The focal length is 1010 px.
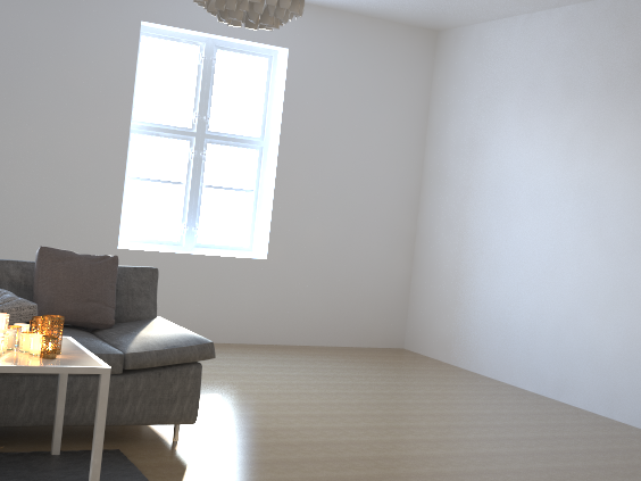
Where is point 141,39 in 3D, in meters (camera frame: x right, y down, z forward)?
(-1.38, -1.56, 7.90)

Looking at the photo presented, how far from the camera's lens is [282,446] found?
4.89 metres

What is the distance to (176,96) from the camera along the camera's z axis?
806 centimetres

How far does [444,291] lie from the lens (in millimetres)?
8293

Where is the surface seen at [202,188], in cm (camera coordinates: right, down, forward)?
(-94, -42, 818)

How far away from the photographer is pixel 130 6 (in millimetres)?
7594

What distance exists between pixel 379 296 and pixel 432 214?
0.84 m

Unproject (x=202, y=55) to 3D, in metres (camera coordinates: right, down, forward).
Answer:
(-0.93, -1.47, 8.09)

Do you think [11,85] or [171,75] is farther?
[171,75]

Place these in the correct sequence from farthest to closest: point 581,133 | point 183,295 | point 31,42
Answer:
point 183,295
point 31,42
point 581,133

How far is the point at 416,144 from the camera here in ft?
28.6

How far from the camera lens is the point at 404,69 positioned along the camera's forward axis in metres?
8.61

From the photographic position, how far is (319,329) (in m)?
8.46

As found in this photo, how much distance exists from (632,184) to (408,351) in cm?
290

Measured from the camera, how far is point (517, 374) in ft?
24.0

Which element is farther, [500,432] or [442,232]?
[442,232]

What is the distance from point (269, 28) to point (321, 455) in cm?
224

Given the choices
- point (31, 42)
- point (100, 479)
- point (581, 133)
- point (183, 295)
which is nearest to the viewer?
point (100, 479)

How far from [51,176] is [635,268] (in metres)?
4.16

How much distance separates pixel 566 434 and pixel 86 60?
4325 millimetres

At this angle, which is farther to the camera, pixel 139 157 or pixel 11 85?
pixel 139 157

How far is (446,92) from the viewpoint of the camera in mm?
8521

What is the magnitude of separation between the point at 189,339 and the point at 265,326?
347 centimetres
